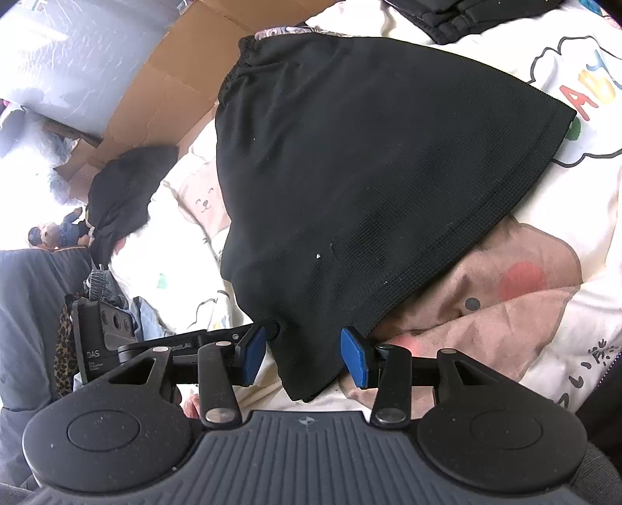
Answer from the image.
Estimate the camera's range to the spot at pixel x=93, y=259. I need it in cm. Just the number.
73.2
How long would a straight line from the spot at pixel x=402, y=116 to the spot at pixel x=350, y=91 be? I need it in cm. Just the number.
8.7
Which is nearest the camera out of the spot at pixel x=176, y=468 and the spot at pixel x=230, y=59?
spot at pixel x=176, y=468
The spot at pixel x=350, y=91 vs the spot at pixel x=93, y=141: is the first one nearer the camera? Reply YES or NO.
YES.
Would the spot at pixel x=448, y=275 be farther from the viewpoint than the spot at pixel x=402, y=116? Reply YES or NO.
NO.
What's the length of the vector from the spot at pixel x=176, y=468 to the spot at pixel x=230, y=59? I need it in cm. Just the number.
69.7
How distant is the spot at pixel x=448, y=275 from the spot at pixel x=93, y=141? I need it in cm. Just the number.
97.1
